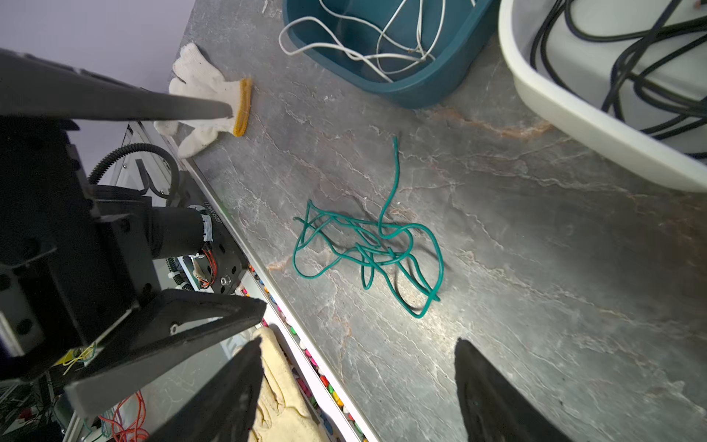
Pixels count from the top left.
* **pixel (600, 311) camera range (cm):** 15.8
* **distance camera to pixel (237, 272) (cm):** 31.6
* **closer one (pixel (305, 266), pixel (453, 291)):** pixel (453, 291)
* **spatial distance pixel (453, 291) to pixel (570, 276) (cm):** 7.6
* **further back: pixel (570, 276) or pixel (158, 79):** pixel (158, 79)
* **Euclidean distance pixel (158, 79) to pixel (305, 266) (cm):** 47.6
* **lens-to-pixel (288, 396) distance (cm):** 26.9
